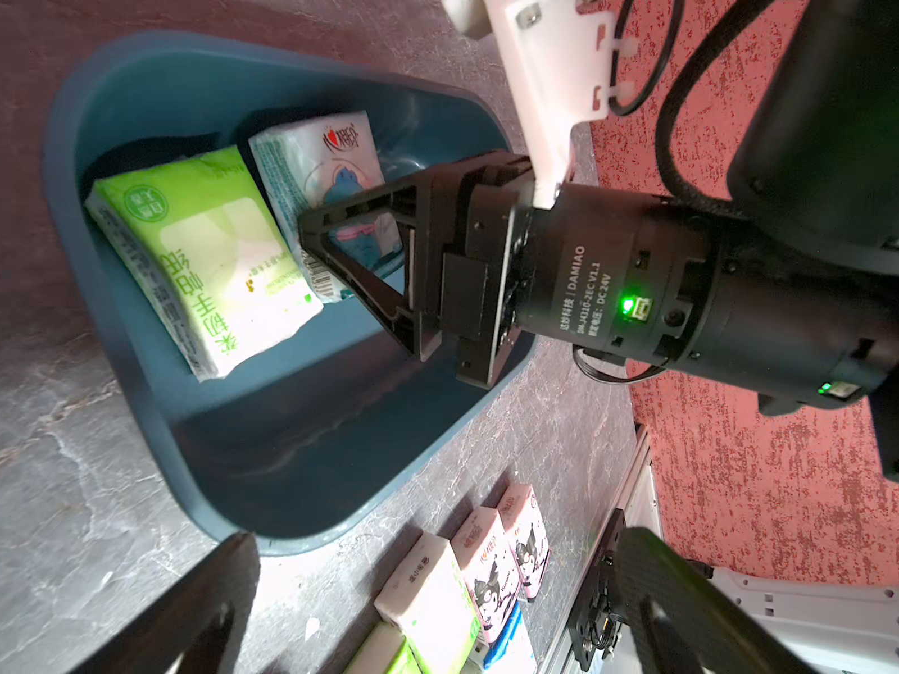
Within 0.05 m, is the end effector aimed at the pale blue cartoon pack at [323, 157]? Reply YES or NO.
NO
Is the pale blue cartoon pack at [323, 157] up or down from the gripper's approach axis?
Move the gripper up.
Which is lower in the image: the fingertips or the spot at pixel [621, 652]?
The spot at pixel [621, 652] is lower in the image.
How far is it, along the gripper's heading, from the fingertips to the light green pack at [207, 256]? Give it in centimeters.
Roughly 7.6 cm ahead of the tips.
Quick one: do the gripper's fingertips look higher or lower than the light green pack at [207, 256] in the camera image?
The gripper's fingertips are lower in the camera image.
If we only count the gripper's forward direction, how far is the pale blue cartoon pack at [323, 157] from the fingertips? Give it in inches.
I'd say 4.4 in.
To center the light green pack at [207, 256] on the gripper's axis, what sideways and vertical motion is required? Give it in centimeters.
You'd move 8.6 cm left and 4.9 cm up.
